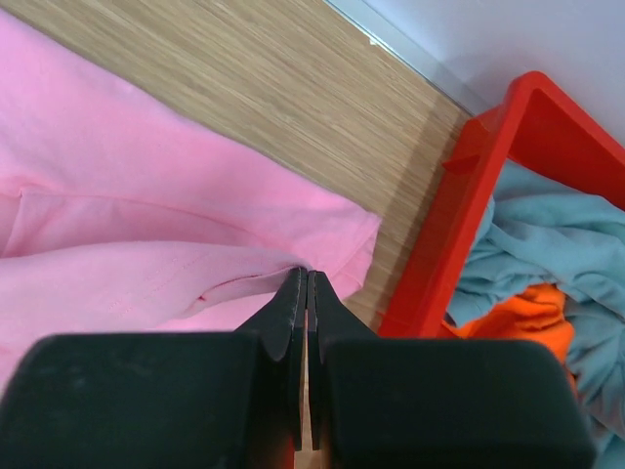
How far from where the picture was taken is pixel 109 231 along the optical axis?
25.1 cm

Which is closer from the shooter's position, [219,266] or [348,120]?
[219,266]

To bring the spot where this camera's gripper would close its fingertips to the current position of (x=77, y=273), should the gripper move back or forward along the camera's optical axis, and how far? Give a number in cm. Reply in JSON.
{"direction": "forward", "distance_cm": 5.2}

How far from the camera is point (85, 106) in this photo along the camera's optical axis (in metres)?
0.247

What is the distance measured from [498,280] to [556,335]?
9.5 centimetres

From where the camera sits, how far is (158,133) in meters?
0.263

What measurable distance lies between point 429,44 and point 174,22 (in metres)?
0.219

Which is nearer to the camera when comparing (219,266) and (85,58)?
(219,266)

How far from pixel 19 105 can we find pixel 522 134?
0.386m

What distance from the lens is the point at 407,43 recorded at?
0.341 m

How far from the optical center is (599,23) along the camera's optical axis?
0.265 m

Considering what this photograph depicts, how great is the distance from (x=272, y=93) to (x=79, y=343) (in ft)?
0.935

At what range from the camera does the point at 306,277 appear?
134 millimetres

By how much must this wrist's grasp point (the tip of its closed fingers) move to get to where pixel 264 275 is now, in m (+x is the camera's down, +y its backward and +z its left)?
(0.000, -0.017, 0.019)

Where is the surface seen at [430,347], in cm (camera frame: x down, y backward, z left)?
(1.0, -3.4, -1.0)

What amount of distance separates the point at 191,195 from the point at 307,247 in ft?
0.307

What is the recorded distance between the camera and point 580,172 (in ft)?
1.161

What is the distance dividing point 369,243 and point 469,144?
0.413ft

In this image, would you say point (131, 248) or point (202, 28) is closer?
point (131, 248)

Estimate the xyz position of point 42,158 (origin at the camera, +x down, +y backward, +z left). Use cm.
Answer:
(-4.7, -23.8, 17.1)

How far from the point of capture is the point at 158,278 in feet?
0.626

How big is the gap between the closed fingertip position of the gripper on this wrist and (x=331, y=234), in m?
0.146

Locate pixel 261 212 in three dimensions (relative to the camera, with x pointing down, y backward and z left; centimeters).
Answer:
(-1.6, -28.9, 4.0)

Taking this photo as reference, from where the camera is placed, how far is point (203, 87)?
274 mm

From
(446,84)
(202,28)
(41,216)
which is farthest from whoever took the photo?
(446,84)

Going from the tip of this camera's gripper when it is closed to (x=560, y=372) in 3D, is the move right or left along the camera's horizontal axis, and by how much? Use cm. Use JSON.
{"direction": "right", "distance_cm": 2.4}

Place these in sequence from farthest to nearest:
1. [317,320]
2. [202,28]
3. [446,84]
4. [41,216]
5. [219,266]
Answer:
1. [446,84]
2. [202,28]
3. [41,216]
4. [219,266]
5. [317,320]
